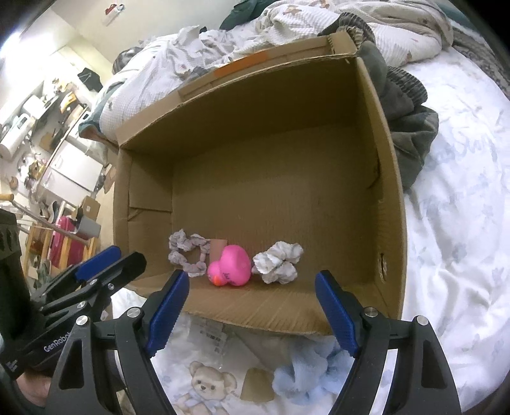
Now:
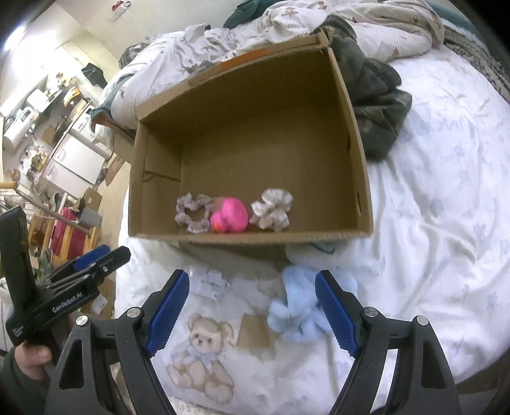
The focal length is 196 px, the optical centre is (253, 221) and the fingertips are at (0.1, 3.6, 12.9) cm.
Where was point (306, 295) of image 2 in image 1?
[315, 371]
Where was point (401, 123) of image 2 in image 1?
[428, 150]
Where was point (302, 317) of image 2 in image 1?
[308, 389]
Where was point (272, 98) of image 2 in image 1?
[279, 116]
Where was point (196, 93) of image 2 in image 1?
[188, 109]
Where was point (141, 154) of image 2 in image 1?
[123, 188]
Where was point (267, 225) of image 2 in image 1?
[272, 281]
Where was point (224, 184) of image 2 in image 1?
[222, 222]
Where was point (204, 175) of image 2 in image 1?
[199, 208]
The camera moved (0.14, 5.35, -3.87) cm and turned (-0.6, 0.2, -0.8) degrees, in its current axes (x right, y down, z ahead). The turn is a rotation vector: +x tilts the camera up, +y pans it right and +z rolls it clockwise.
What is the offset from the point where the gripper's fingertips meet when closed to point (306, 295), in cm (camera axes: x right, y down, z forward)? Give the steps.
Match in image 1: (315, 371)
Lens distortion: too large to triangulate
Depth by eye ~ 15.5 cm
Right of the camera ~ 4.6 cm
Down from the camera ~ 6.3 cm
From the fingertips = (right, down, depth) - fingertips = (4.6, 6.3, 15.5) - (0.1, 3.6, 12.9) = (4.5, 2.7, 2.6) cm
Between the fingers? no
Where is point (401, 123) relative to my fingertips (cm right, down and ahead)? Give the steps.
Match in image 1: (428, 150)
Lens distortion: too large to triangulate
Depth by eye ~ 18.5 cm
Right of the camera ~ 20.2 cm
Down from the camera ~ -13.3 cm
From the fingertips = (right, down, depth) - fingertips = (20.2, -13.3, 18.5) - (0.1, 3.6, 12.9) = (20.1, -16.9, 5.6) cm
Between the fingers? no
